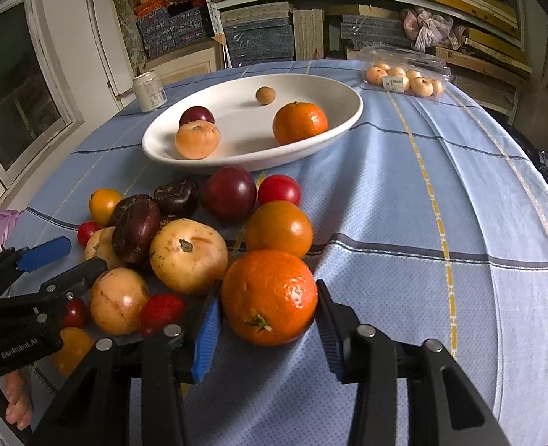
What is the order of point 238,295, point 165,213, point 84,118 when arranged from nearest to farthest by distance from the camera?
1. point 238,295
2. point 165,213
3. point 84,118

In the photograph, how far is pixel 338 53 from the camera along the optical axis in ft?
3.60

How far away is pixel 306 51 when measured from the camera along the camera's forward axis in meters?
1.08

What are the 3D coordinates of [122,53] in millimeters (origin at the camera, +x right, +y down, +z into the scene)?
(-1022, -1165, 1028)

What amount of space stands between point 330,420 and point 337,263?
0.09 meters

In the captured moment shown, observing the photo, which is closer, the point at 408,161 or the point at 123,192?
the point at 408,161

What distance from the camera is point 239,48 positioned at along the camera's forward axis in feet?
3.66

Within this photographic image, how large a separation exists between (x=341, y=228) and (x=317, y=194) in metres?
0.04

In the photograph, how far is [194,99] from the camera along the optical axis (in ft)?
1.02

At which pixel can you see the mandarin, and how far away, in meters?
(269, 297), 0.093 meters

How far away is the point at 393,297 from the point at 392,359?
0.231 ft

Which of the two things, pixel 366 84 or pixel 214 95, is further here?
pixel 366 84

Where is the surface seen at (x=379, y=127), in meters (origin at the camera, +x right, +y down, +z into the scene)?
(0.126, -0.114, 0.245)

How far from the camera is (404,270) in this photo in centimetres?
13.1

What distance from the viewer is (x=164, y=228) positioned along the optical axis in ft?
0.41

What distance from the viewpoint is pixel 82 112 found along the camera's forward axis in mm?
944

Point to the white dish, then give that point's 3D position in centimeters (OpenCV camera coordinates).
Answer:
(348, 120), at (6.6, -9.0, 18.5)

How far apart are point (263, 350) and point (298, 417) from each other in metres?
0.04

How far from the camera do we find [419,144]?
21.7cm
